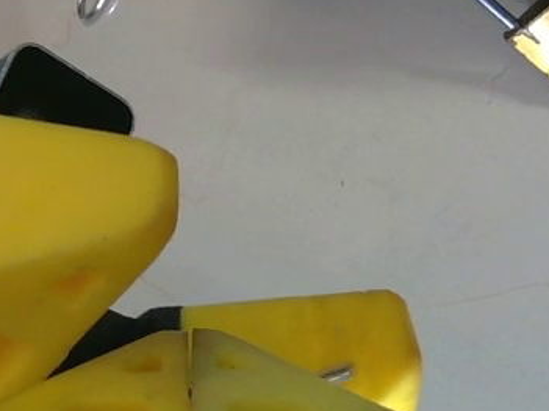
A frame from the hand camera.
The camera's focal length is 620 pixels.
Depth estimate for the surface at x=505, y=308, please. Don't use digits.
twenty-one centimetres
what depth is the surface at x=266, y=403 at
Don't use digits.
eight centimetres
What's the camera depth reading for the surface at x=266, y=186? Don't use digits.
twenty-eight centimetres
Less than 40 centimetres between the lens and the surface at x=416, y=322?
yes
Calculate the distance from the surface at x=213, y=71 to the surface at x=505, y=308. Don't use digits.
eighteen centimetres
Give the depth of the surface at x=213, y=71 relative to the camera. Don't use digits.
thirty-two centimetres
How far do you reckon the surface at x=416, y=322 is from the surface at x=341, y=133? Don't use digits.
eight centimetres
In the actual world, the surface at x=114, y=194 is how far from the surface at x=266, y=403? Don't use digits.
three centimetres
